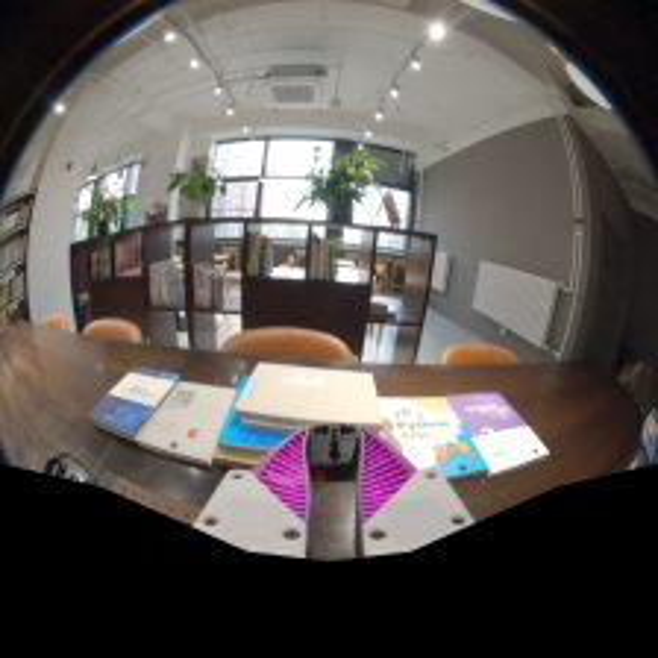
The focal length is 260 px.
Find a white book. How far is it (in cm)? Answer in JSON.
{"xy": [274, 395], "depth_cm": 42.4}
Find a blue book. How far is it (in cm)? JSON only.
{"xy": [127, 406], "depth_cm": 38.8}
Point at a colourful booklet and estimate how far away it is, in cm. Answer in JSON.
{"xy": [427, 433], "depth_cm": 46.1}
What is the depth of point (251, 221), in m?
1.43
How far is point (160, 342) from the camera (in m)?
1.76
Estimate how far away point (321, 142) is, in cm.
500.5
